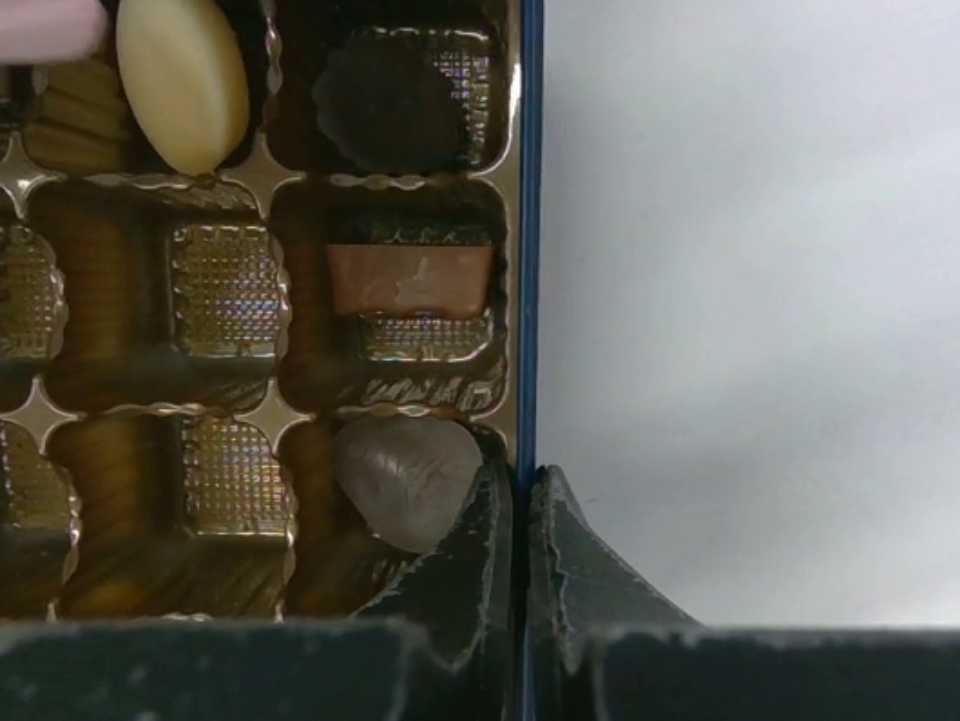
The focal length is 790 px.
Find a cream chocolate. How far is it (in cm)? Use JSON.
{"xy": [182, 71], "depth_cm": 15.7}
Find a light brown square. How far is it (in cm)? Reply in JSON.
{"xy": [412, 278], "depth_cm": 17.5}
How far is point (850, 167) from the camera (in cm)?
20.0
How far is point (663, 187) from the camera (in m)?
0.20
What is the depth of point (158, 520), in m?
0.19
